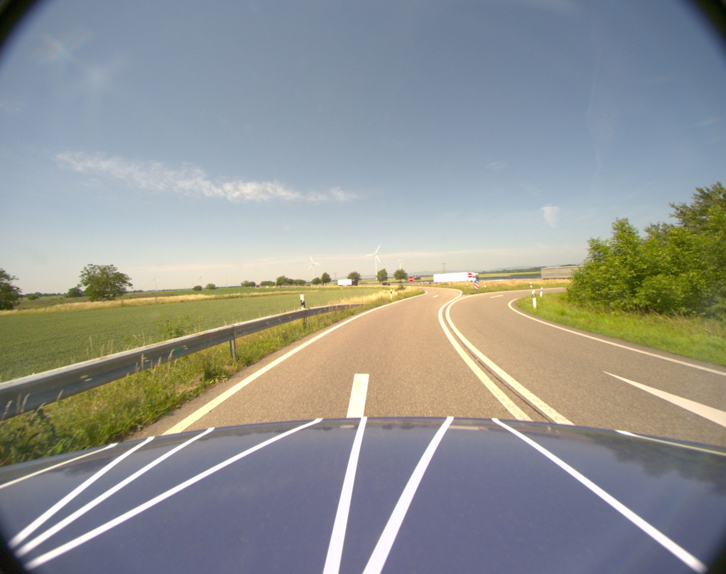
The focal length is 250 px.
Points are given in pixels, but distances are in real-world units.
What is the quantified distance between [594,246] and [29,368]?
30.2m

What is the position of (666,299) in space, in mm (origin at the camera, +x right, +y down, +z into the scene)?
(12757, 388, 10770)

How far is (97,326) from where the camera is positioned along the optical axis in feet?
90.2

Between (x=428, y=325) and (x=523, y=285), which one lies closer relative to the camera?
(x=428, y=325)

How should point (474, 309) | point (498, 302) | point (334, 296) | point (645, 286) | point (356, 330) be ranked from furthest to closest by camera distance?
point (334, 296)
point (498, 302)
point (474, 309)
point (645, 286)
point (356, 330)

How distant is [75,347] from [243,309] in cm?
2029

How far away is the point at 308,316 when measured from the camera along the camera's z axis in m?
9.40

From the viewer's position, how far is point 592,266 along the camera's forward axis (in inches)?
490

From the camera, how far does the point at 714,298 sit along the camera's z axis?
10077mm

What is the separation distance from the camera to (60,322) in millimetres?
30475

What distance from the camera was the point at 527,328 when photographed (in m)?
9.65

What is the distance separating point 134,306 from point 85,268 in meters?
39.2

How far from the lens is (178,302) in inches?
2135

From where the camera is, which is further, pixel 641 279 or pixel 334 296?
pixel 334 296

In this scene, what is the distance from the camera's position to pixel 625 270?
459 inches

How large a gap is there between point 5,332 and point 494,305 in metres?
46.1

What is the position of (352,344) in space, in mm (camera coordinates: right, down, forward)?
(-356, 1571, 7416)

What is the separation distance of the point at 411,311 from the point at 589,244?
946 cm

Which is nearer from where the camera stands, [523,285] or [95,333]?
[95,333]

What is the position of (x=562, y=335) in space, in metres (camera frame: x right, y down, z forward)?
(6.46, 1.47, 8.31)

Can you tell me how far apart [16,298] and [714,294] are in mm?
108397

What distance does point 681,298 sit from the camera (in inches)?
401

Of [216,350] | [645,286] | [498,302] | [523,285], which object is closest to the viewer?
[216,350]
